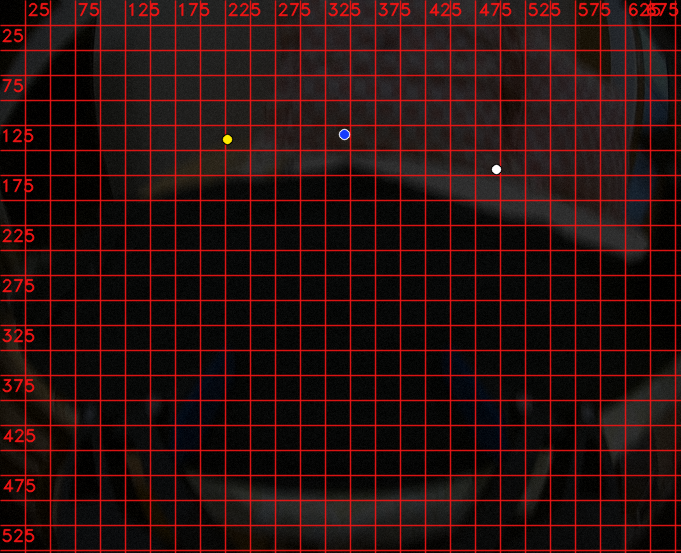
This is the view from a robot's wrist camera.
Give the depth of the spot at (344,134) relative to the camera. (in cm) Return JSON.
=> {"value_cm": 39.7}
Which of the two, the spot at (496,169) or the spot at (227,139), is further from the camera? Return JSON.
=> {"value": "spot at (227,139)"}
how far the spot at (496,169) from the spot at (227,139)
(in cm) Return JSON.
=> {"value_cm": 60.0}
